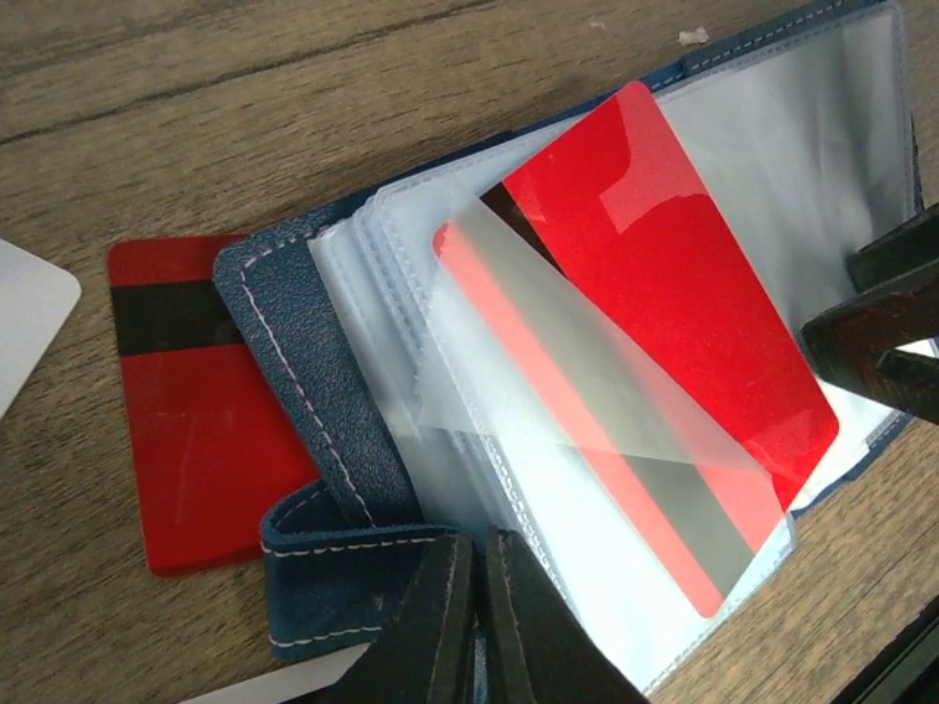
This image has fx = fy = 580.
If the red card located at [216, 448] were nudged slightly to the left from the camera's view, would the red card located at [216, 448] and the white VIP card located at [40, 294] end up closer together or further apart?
closer together

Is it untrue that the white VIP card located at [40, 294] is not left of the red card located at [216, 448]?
yes

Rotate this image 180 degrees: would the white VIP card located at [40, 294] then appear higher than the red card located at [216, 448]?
no

